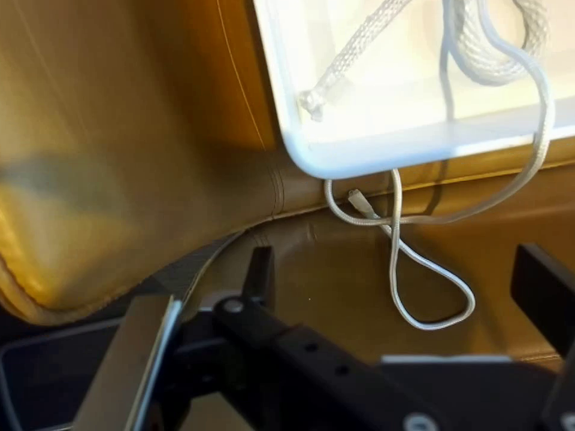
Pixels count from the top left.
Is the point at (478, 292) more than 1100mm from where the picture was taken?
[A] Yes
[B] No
[B] No
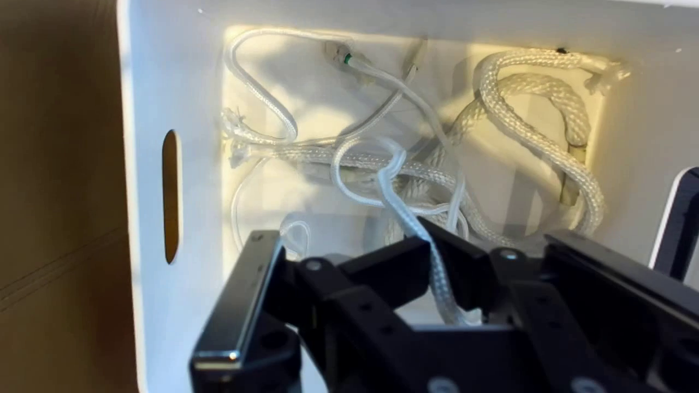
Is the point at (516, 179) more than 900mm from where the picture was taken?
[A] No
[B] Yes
[A] No
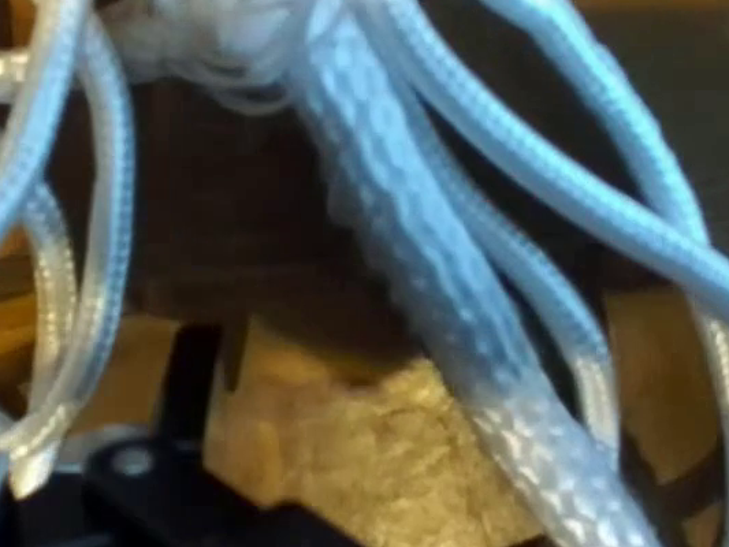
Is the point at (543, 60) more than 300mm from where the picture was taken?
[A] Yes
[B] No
[B] No
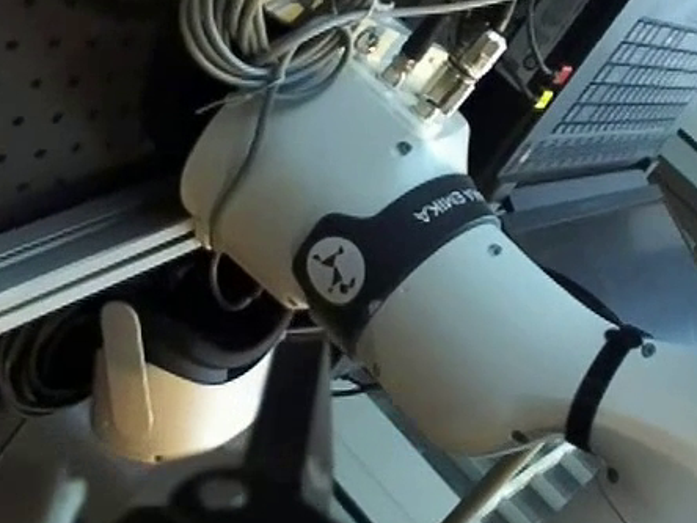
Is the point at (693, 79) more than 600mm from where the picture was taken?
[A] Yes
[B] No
[A] Yes
